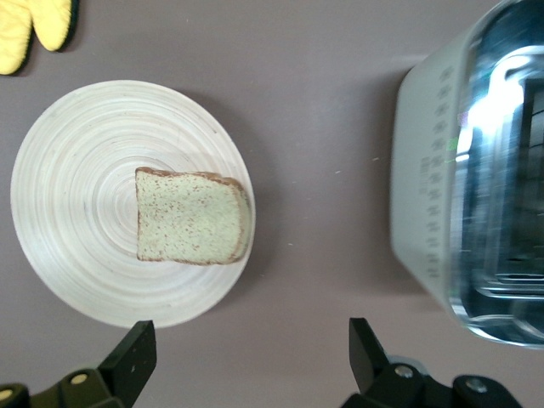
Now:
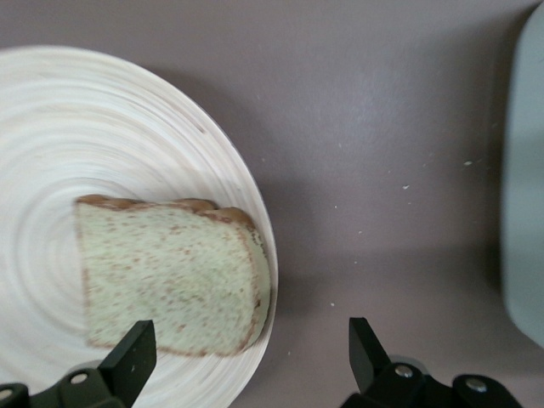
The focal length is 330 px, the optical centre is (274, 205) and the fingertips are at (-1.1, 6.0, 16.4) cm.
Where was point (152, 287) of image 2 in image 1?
[180, 223]
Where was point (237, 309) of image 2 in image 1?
[230, 235]
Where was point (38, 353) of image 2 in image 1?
[105, 265]
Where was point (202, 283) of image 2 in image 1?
[210, 220]
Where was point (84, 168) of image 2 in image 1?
[141, 150]
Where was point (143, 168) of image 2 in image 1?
[177, 152]
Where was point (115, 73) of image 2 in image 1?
[166, 96]
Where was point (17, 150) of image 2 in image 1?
[102, 138]
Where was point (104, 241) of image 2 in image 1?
[152, 195]
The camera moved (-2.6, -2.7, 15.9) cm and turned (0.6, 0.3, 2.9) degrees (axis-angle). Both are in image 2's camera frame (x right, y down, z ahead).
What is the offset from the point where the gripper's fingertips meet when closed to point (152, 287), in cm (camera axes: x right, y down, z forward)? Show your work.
In image 1: (180, 223)
Lens distortion: small
Without the rotation = (180, 223) rotated by (-0.6, -0.3, -2.9) degrees = (179, 231)
Shift in y = 231 − 287 = -56 px
Pixels from centre = 231 − 205 = 26 px
Depth = (focal length × move down − pixels from centre × move ahead) / shift = (330 × (-2.7) − 26 × 15.9) / (-56) = (-891 − 413.4) / (-56) = -1304.4 / (-56) = 23.3 cm
Right of the camera = (x − centre x) × depth / focal length = (152 − 274) × 23.3 / 330 = -8.6 cm
Down from the camera = (y − centre y) × depth / focal length = (287 − 205) × 23.3 / 330 = 5.8 cm
Offset = (right, down, depth) − fingertips = (-8.6, 5.8, 23.3) − (-1.1, 6.0, 16.4) = (-7.5, -0.2, 6.9) cm
Between the fingers? no
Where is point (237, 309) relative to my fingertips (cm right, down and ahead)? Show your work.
In image 1: (230, 235)
Lens distortion: small
Without the rotation = (230, 235) rotated by (-0.6, -0.3, -2.9) degrees = (230, 241)
Shift in y = 241 − 309 = -68 px
Pixels from centre = 241 − 205 = 36 px
Depth = (focal length × move down − pixels from centre × move ahead) / shift = (330 × (-2.7) − 36 × 15.9) / (-68) = (-891 − 572.4) / (-68) = -1463.4 / (-68) = 21.5 cm
Right of the camera = (x − centre x) × depth / focal length = (237 − 274) × 21.5 / 330 = -2.4 cm
Down from the camera = (y − centre y) × depth / focal length = (309 − 205) × 21.5 / 330 = 6.8 cm
Offset = (right, down, depth) − fingertips = (-2.4, 6.8, 21.5) − (-1.1, 6.0, 16.4) = (-1.3, 0.8, 5.1) cm
Between the fingers? no
